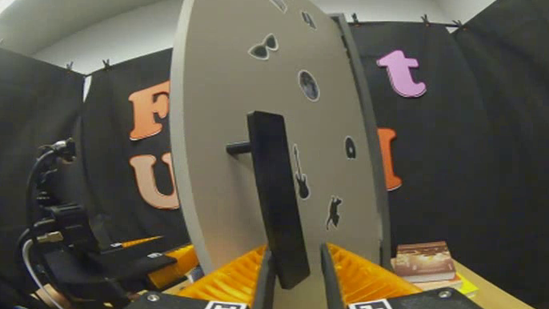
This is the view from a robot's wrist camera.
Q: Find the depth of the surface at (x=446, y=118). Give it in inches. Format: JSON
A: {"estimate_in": 31.9}
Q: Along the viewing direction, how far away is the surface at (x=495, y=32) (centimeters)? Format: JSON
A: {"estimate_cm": 66.1}
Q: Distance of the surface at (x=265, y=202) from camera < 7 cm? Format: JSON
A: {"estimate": false}
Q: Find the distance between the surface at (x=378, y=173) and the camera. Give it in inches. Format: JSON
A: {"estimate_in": 12.3}
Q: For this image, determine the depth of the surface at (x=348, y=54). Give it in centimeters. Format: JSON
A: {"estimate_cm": 34.8}
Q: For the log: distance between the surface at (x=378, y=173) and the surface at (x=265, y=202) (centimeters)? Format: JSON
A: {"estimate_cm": 23.5}
